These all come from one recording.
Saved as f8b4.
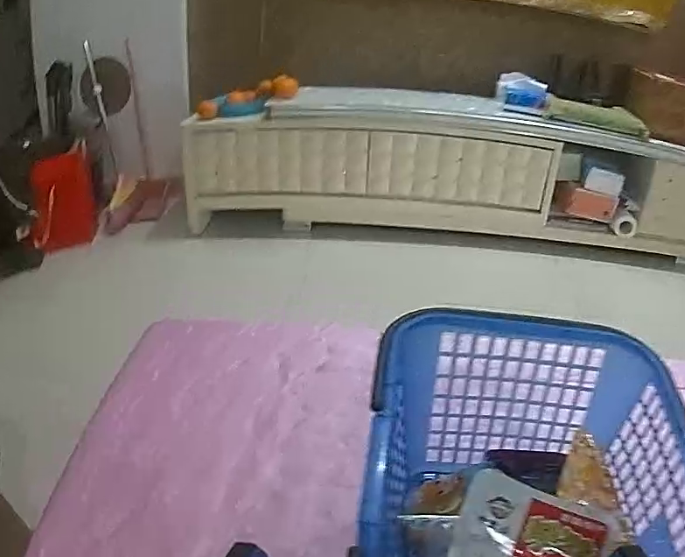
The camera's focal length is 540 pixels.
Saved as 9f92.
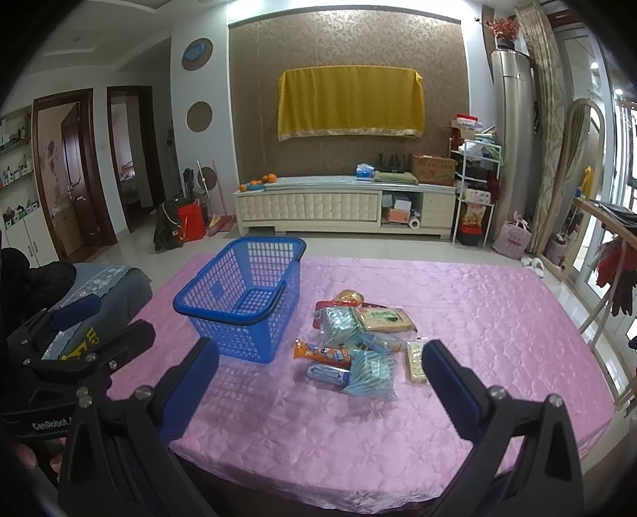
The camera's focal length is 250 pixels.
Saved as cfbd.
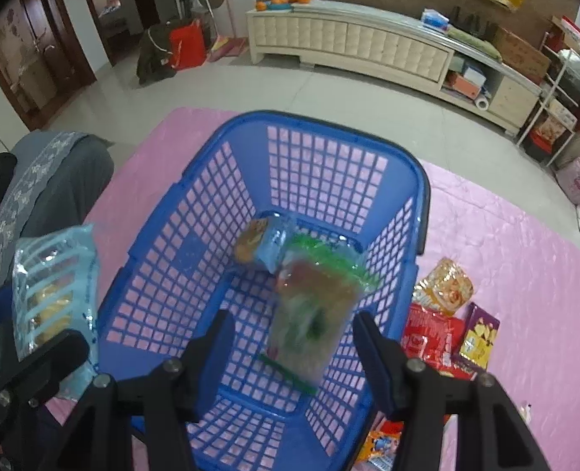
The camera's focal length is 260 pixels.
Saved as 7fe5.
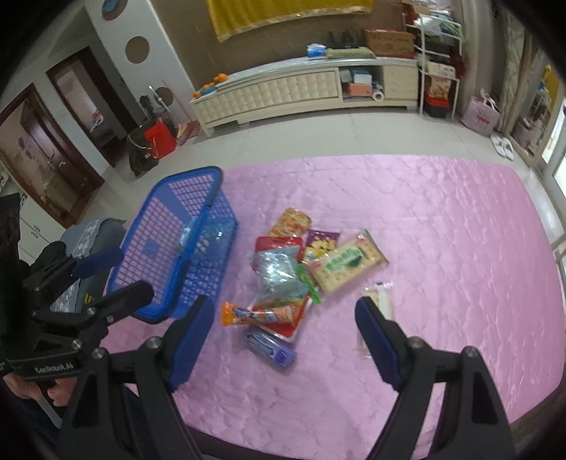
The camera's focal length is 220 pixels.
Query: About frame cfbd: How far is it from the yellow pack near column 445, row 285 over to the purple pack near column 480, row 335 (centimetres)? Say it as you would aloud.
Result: Eight centimetres
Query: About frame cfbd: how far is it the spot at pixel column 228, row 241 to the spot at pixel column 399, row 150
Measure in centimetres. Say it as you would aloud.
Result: Eighteen centimetres
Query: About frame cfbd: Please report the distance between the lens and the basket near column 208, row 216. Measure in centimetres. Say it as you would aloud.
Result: Twenty-two centimetres
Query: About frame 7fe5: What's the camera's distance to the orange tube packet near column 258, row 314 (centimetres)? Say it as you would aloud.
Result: Twenty-eight centimetres
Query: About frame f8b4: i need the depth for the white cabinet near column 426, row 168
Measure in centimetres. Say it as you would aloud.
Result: One hundred fifty-six centimetres
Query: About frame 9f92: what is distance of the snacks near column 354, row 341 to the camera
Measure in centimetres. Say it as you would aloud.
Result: Forty centimetres
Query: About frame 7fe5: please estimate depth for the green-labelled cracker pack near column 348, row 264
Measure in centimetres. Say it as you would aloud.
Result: Thirty centimetres
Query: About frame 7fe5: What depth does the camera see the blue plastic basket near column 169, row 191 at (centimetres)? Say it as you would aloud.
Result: Thirty-eight centimetres
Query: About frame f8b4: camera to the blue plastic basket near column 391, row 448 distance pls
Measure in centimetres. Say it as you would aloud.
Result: Twenty-six centimetres
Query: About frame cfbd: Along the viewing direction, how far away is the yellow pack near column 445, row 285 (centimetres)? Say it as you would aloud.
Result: Twenty-four centimetres
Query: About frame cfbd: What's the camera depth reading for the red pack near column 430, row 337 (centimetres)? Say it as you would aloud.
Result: Twenty-one centimetres
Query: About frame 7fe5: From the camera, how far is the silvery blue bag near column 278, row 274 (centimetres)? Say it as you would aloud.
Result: Thirty centimetres
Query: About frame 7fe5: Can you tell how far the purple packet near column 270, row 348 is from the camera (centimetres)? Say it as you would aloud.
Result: Twenty-seven centimetres
